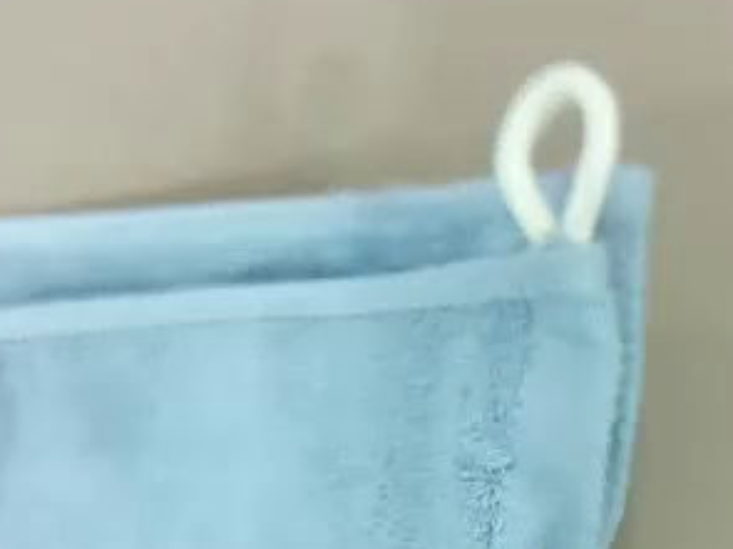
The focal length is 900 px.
What is the depth value of point column 654, row 108?
[A] 0.065 m
[B] 0.119 m
[C] 0.220 m
[D] 0.405 m
C
Which object, point column 113, row 182 or point column 523, row 525, has more distance to the camera?
[A] point column 113, row 182
[B] point column 523, row 525
A
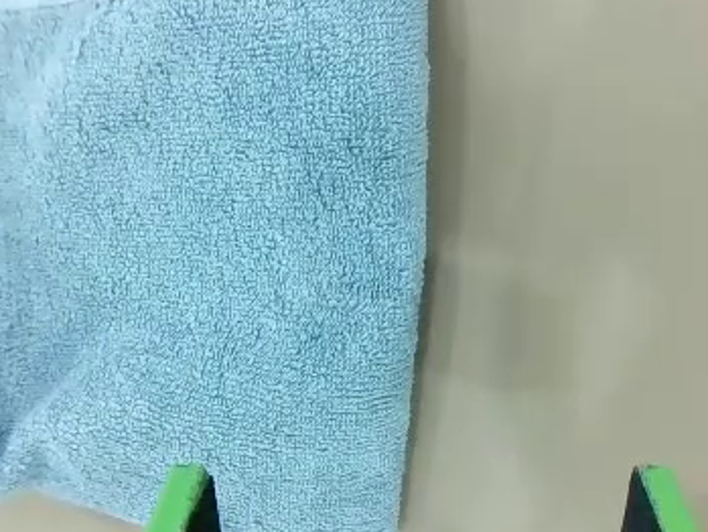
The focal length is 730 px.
What is the depth value of point column 104, row 185?
[A] 0.587 m
[B] 0.228 m
[C] 0.366 m
[D] 0.941 m
B
Which object, point column 76, row 250 or point column 538, row 354, has more distance to the camera?
[A] point column 76, row 250
[B] point column 538, row 354
A
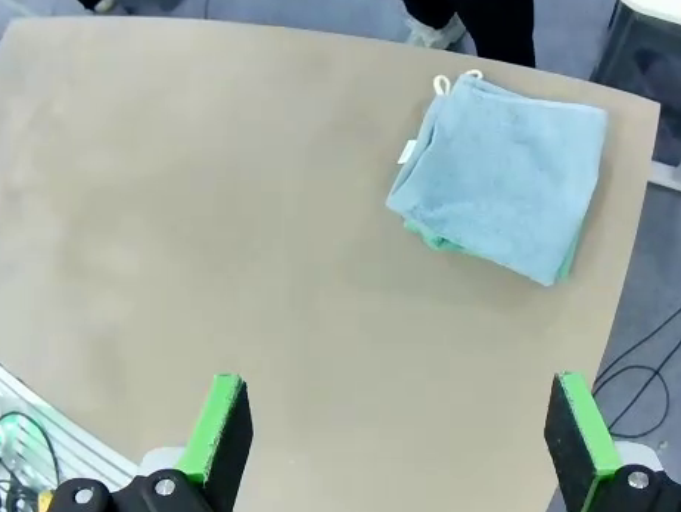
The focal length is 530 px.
What is the depth value of point column 646, row 356?
[A] 2.259 m
[B] 1.223 m
B
Which object, point column 155, row 239 or point column 24, row 64, has more distance to the camera?
[A] point column 24, row 64
[B] point column 155, row 239
A
